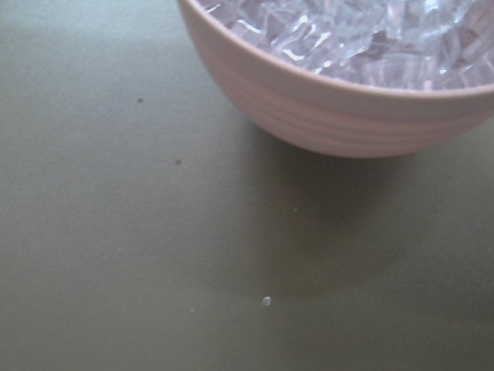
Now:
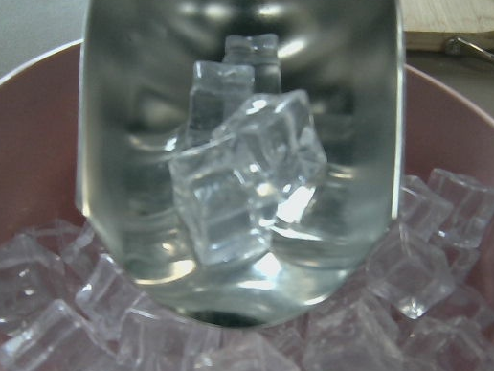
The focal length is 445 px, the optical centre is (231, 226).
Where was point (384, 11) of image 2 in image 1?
out of view
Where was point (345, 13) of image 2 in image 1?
out of view
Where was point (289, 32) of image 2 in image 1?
out of view
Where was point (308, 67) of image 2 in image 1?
out of view
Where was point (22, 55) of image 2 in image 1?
out of view
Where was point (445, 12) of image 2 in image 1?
out of view
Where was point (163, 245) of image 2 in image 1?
out of view
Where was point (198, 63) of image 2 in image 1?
out of view
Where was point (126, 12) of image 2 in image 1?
out of view
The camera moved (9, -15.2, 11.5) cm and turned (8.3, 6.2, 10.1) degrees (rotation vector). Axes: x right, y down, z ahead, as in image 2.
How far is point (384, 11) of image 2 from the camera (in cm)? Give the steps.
Match in image 1: out of view, so can't triangulate
Depth ≈ 17.4 cm
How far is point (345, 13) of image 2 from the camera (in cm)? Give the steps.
Match in image 1: out of view, so can't triangulate
Depth ≈ 17.1 cm
